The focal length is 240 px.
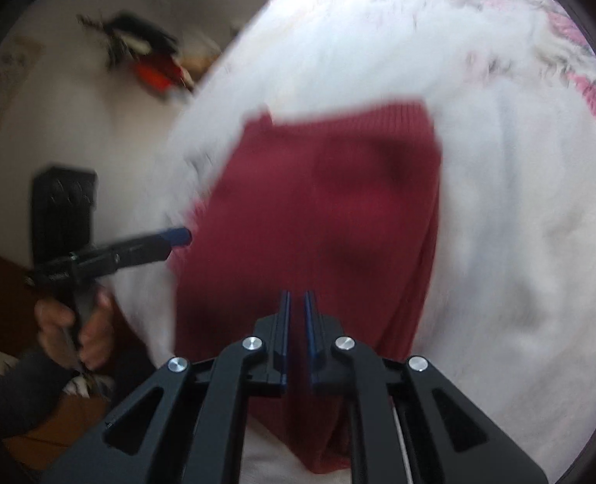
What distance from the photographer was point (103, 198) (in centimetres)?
148.2

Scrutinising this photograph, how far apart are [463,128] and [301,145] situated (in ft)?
0.56

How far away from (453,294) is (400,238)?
66 mm

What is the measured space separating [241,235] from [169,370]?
15.5 cm

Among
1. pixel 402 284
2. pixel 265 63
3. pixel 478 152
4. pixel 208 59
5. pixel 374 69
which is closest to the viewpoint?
pixel 402 284

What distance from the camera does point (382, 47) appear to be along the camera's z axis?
0.28 metres

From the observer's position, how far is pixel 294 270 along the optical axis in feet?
0.56

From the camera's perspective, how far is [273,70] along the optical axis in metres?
0.43

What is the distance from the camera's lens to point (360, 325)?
0.447ft

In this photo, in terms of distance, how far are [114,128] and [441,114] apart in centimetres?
235.7

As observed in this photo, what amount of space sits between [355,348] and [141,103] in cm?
246.9

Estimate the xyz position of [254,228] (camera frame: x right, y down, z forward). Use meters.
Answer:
(-0.038, -0.012, 0.203)

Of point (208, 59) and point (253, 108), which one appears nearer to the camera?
point (253, 108)

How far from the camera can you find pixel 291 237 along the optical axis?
182mm

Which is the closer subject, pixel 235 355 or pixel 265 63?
pixel 235 355

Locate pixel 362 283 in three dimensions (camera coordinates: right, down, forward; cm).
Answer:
(4.2, 2.6, 14.8)

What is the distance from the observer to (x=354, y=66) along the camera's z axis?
299mm

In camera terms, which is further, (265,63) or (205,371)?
(265,63)

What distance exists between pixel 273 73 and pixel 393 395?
56.0 cm

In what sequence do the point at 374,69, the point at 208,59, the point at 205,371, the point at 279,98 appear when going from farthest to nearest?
the point at 208,59 > the point at 279,98 > the point at 374,69 > the point at 205,371

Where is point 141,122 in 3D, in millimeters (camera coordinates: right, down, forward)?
(-1447, -1101, 1640)

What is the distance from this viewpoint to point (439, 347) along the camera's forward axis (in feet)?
0.47

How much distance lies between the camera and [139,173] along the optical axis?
5.844ft
